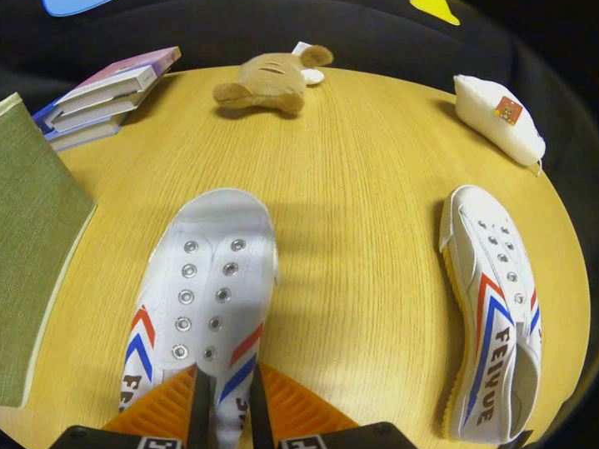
Q: Where along the depth axis is the round wooden table seen at x=358, y=201, counting from the camera, in cm? Reply in plain English.
A: Approximately 25.3 cm.
Q: which one closer to camera, the brown plush toy seen at x=271, y=80 or pixel x=235, y=326? Reply in plain English.
A: Pixel x=235, y=326 is closer.
Q: Compute the norm of the vector from the brown plush toy seen at x=271, y=80 to pixel x=235, y=326. Use cm. Reply in plain English.
A: About 34.3 cm.
Q: Tell me if pixel x=202, y=360 is nearer to the camera than 5.3 cm. Yes or no?
A: no
Q: Out of pixel x=196, y=130 and pixel x=40, y=139, which is closer in? Reply in plain English.
A: Pixel x=40, y=139, it seems.
Q: Would you say pixel x=241, y=106 or pixel x=133, y=394 is farther from the camera? Reply in plain English.
A: Pixel x=241, y=106 is more distant.
Q: How far is pixel x=133, y=394 located from the round wooden table seen at x=358, y=201, in cm? Reply in plain English.
A: I'd say 24.5 cm.
Q: Depth reading at pixel x=331, y=120, in cm? Reply in plain English.
A: Roughly 35.4 cm from the viewpoint.
